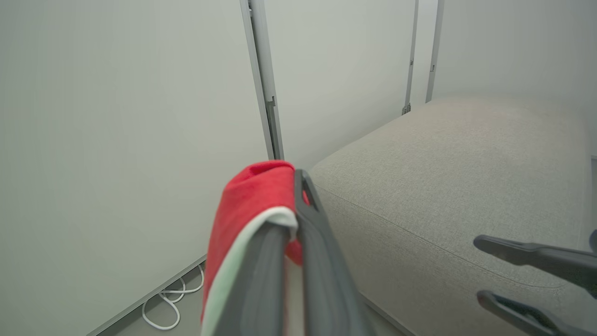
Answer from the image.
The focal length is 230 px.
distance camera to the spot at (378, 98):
1230mm
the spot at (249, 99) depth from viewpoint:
705mm
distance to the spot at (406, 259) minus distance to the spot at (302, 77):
-429mm
